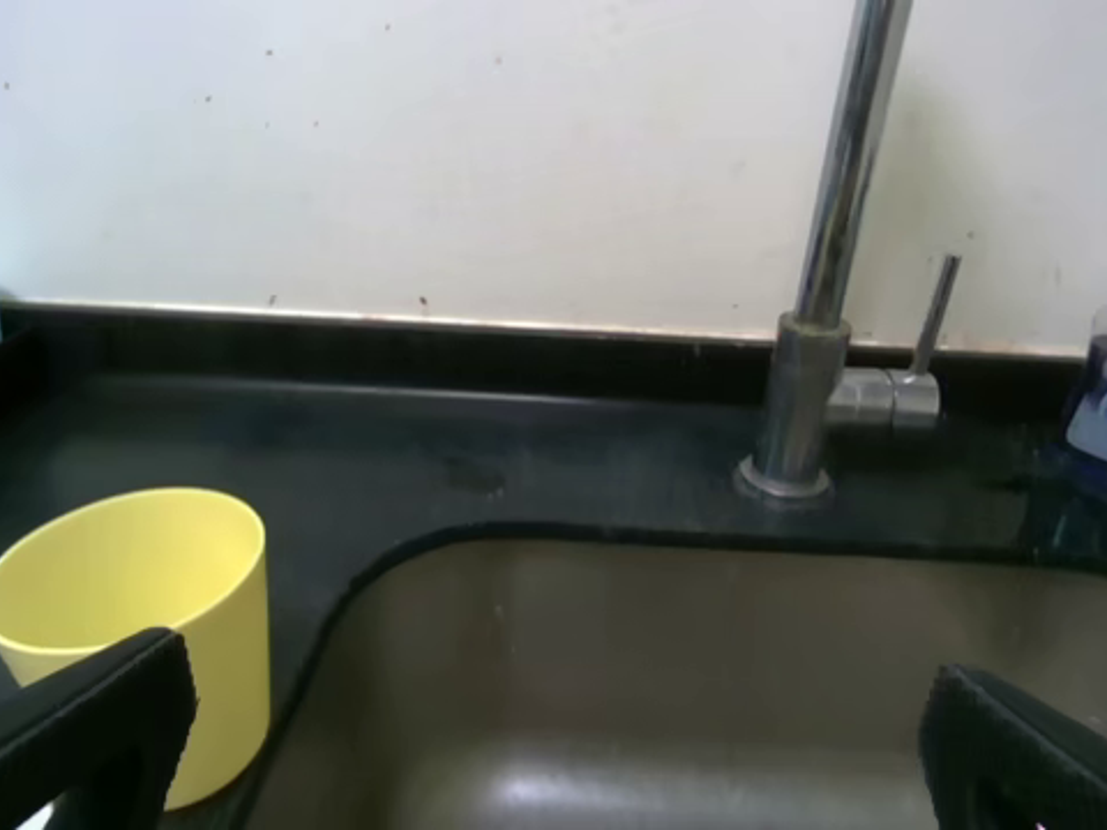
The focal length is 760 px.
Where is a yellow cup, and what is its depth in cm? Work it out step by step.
Location: (148, 561)
Edges: (51, 523), (268, 709)
Span in the image = √((268 - 51)² + (709 - 523)²) = 286 px
Real span ≈ 8.8 cm
Depth = focal length · real span / span in the image = 760 · 8.8 / 286 = 23.4 cm
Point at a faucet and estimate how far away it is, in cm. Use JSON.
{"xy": [819, 393], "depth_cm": 37.2}
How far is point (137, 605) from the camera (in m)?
0.252
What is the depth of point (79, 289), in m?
0.484
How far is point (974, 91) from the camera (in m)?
0.417
